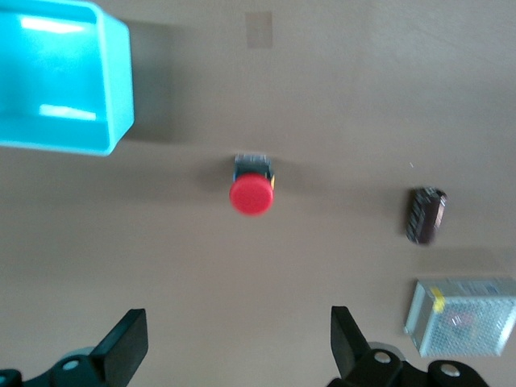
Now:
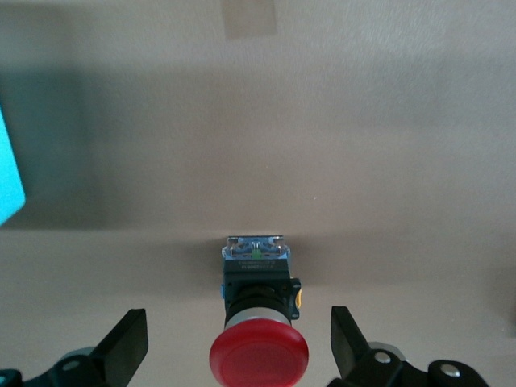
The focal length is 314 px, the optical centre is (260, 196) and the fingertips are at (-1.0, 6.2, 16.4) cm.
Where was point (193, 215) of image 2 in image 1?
[220, 140]
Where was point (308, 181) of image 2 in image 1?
[283, 126]
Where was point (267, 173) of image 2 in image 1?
[262, 119]
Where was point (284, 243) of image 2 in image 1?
[268, 158]
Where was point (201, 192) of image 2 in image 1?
[226, 126]
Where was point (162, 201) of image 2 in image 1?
[204, 130]
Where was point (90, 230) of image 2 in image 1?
[163, 143]
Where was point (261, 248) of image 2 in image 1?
[255, 160]
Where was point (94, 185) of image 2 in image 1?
[170, 117]
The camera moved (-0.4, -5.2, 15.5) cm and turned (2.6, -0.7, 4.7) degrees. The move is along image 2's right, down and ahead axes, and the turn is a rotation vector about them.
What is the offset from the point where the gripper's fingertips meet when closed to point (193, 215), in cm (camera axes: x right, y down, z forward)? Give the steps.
In image 1: (220, 140)
Lens distortion: small
Corrected for the turn = (220, 140) rotated by (-2.6, 0.7, -4.7) degrees = (220, 158)
Disparity in y = 158 - 215 = -57 px
Pixels from centre = 158 - 196 = -38 px
Depth = (focal length · move down - pixels from centre · move ahead) / disparity = (314 · (-5.2) - (-38) · 15.5) / (-57) = (-1632.8 - (-589)) / (-57) = -1043.8 / (-57) = 18.3 cm
Right of the camera = (x - centre x) · depth / focal length = (193 - 260) · 18.3 / 314 = -3.9 cm
Down from the camera = (y - centre y) · depth / focal length = (215 - 196) · 18.3 / 314 = 1.1 cm
Offset = (right, down, depth) - fingertips = (-3.9, 1.1, 18.3) - (-1.0, 6.2, 16.4) = (-2.9, -5.1, 1.9) cm
Is that point where the fingertips would close? no
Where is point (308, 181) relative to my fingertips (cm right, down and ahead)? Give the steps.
In image 1: (283, 126)
Lens distortion: small
Corrected for the turn = (283, 126) rotated by (-2.6, 0.7, -4.7) degrees = (281, 139)
Disparity in y = 139 - 181 = -42 px
Pixels from centre = 139 - 196 = -57 px
Depth = (focal length · move down - pixels from centre · move ahead) / disparity = (314 · (-5.2) - (-57) · 15.5) / (-42) = (-1632.8 - (-883.5)) / (-42) = -749.3 / (-42) = 17.8 cm
Right of the camera = (x - centre x) · depth / focal length = (308 - 260) · 17.8 / 314 = 2.7 cm
Down from the camera = (y - centre y) · depth / focal length = (181 - 196) · 17.8 / 314 = -0.9 cm
Offset = (right, down, depth) - fingertips = (2.7, -0.9, 17.8) - (-1.0, 6.2, 16.4) = (3.7, -7.1, 1.4) cm
Is that point where the fingertips would close? no
